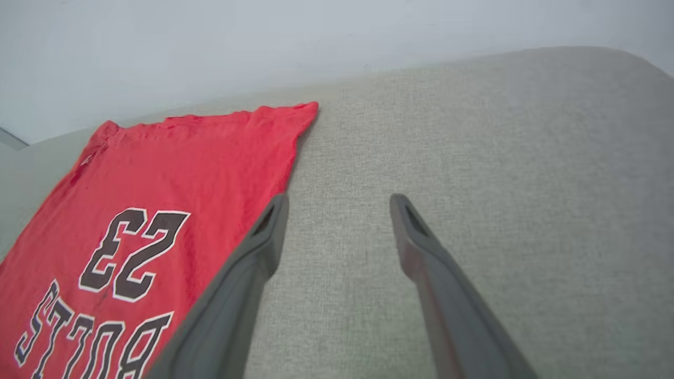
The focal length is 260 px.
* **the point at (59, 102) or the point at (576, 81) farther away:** The point at (59, 102)
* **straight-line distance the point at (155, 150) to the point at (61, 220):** 13 centimeters
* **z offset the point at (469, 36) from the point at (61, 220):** 15 centimeters
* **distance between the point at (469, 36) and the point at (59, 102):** 92 centimeters
